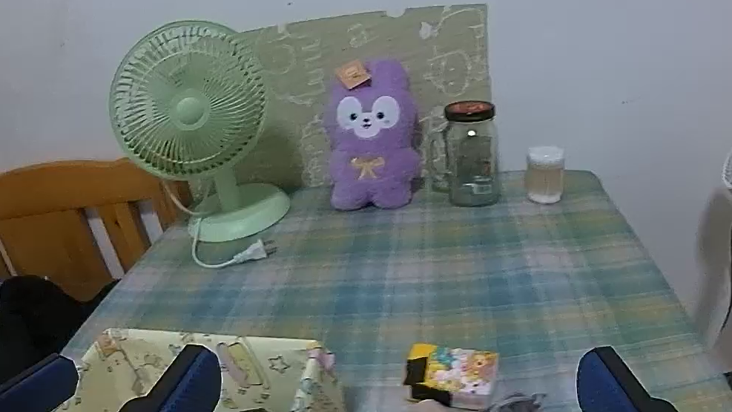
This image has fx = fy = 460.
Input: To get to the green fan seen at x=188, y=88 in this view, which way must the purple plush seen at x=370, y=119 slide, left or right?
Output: Left
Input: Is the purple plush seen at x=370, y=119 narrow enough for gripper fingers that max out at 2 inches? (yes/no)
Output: No
